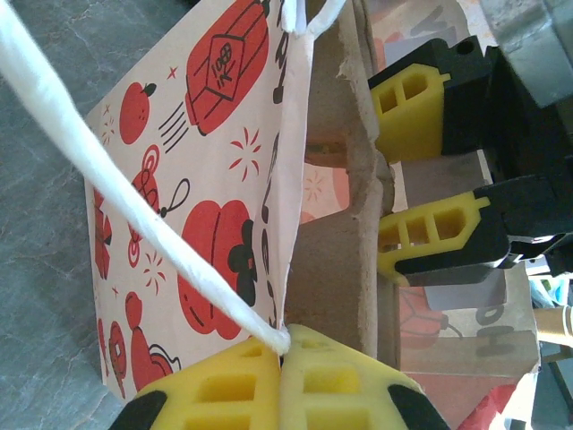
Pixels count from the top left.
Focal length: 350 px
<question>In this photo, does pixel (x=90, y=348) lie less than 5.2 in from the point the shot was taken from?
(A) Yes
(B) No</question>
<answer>(B) No</answer>
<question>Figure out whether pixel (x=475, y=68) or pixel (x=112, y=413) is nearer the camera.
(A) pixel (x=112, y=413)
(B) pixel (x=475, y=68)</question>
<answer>(B) pixel (x=475, y=68)</answer>
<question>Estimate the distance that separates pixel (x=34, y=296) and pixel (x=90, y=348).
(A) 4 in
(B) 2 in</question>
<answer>(B) 2 in</answer>
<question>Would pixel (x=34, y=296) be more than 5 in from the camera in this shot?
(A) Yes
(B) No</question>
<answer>(A) Yes</answer>
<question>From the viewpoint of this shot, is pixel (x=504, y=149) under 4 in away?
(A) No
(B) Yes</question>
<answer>(A) No</answer>
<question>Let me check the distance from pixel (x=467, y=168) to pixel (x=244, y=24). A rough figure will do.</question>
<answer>5 in</answer>
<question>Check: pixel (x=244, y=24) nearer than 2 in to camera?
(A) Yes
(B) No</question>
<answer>(B) No</answer>
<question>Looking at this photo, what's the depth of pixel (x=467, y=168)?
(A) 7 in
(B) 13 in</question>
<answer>(A) 7 in</answer>
